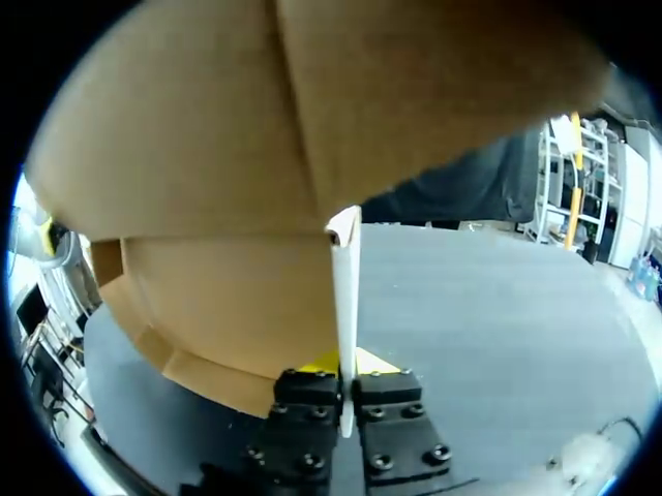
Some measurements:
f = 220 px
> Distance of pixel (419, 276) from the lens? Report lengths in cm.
31.9
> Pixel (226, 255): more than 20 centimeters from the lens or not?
No.
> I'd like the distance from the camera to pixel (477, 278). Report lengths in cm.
29.6
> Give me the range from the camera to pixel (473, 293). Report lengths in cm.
26.4
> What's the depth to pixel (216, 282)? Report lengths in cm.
10.7
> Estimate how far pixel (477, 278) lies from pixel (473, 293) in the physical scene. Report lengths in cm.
4.7
